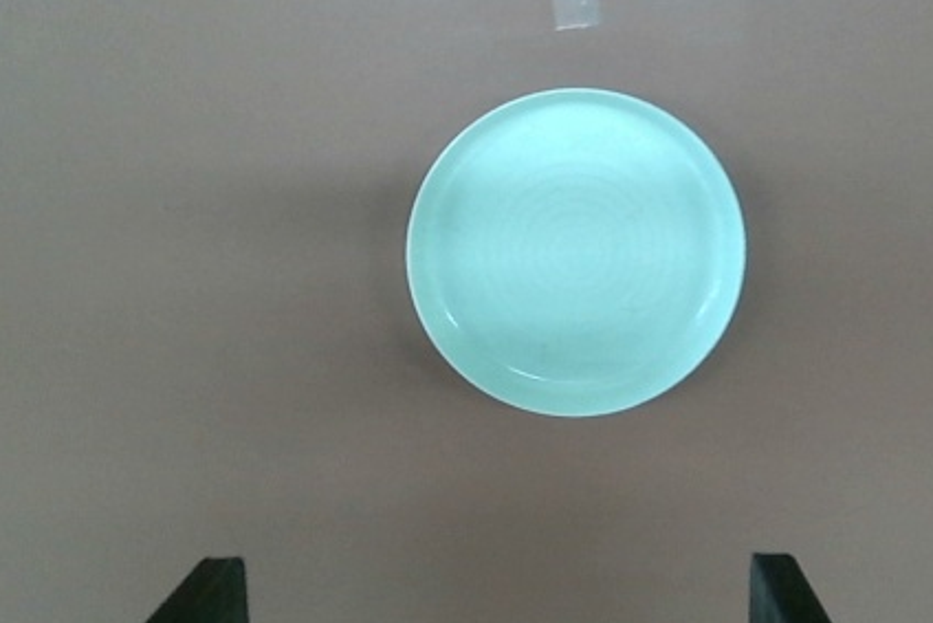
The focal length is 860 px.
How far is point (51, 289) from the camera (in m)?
0.48
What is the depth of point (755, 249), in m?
0.48
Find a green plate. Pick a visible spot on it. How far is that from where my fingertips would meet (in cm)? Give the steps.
Where the fingertips would meet: pixel (499, 574), depth ≈ 16.4 cm
Green plate: pixel (577, 232), depth ≈ 47.5 cm
Forward = object depth - fingertip depth = 47.5 - 16.4 = 31.1 cm
Right of the fingertips ≈ 2.4 cm
Down from the fingertips ≈ -7.3 cm
Distance = √(forward² + right² + down²) = √(31.1² + 2.4² + (-7.3)²) = 32.0 cm
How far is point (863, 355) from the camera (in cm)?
49.7
